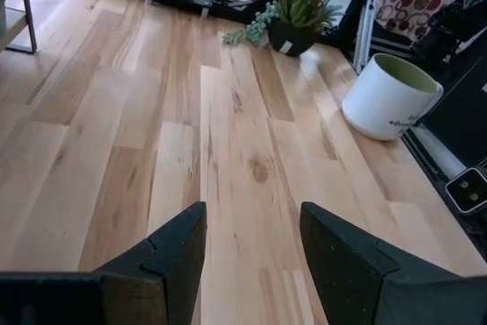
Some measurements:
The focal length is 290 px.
For a two-finger grasp, how wide is the white mug at pixel (394,94)? Give it in millimeters. Tell me briefly.
=> Approximately 97 mm.
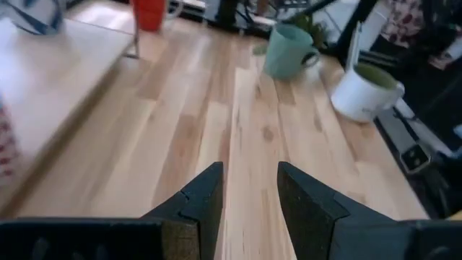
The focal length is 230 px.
For a two-finger grasp, how wide is the mug at pixel (368,92)? Give it in millimeters. Tell me briefly.
=> Approximately 99 mm.
